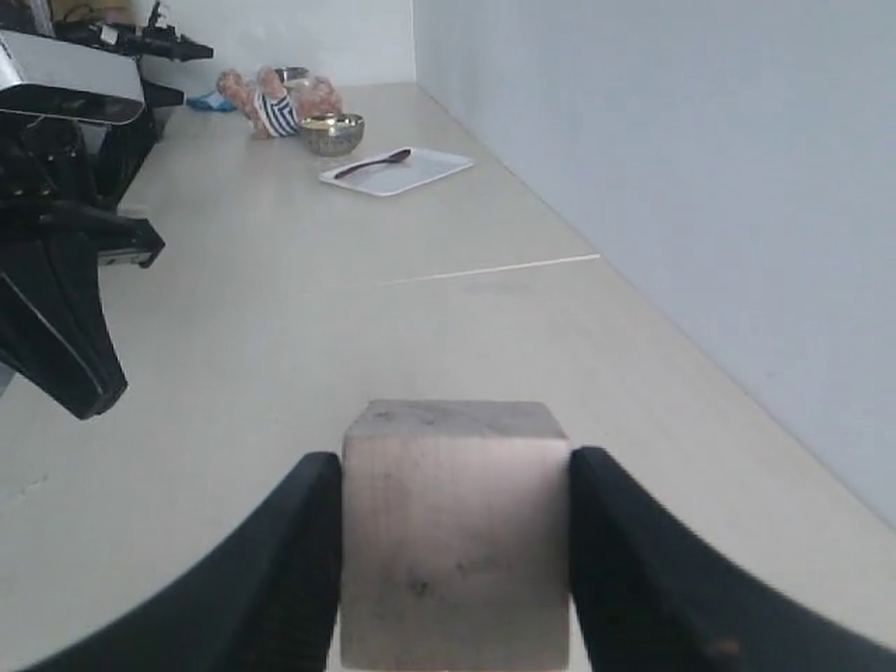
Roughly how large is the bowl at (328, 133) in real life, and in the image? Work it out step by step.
Actual size ≈ 11.6 cm
Opposite edges: (300, 135), (363, 135)
Size in the image = 363 − 300 = 63 px
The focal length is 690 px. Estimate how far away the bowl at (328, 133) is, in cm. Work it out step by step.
Depth = focal length × actual size / size in the image = 690 × 11.6 / 63 = 127.0 cm
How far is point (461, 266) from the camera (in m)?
0.871
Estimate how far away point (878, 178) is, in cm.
44.3
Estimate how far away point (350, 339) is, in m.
0.734
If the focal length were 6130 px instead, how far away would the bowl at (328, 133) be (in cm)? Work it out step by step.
Depth = focal length × actual size / size in the image = 6130 × 11.6 / 63 = 1128.7 cm
